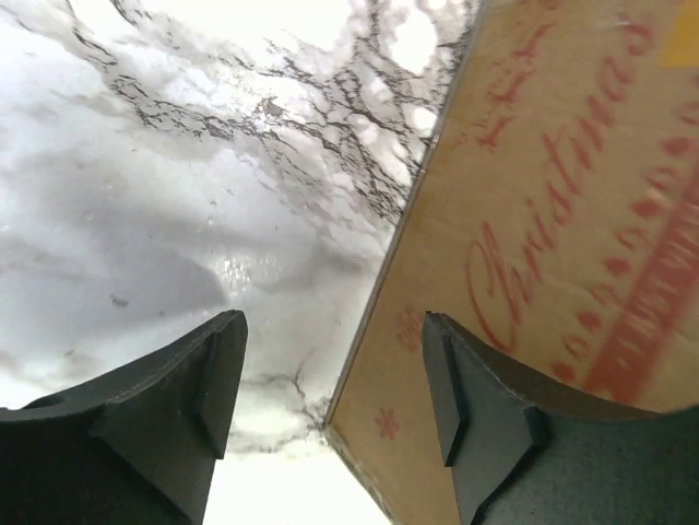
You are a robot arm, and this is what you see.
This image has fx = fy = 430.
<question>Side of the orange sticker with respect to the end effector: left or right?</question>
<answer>right</answer>
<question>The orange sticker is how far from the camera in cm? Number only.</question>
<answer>11.0</answer>
